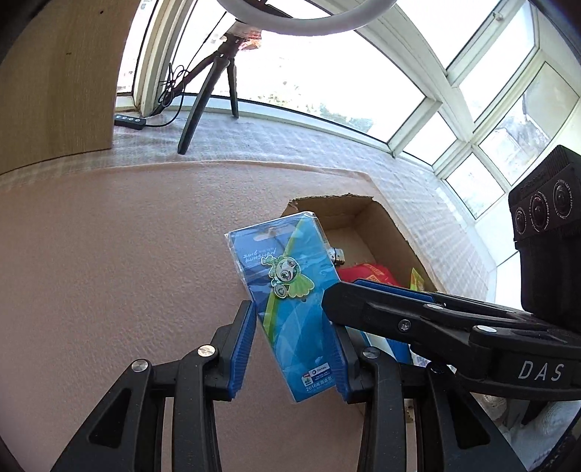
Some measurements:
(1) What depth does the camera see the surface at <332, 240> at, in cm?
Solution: roughly 32.0 centimeters
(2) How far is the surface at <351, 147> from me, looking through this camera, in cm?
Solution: roughly 65.8 centimeters
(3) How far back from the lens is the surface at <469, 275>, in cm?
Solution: roughly 58.9 centimeters
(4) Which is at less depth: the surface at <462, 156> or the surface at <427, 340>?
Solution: the surface at <427, 340>
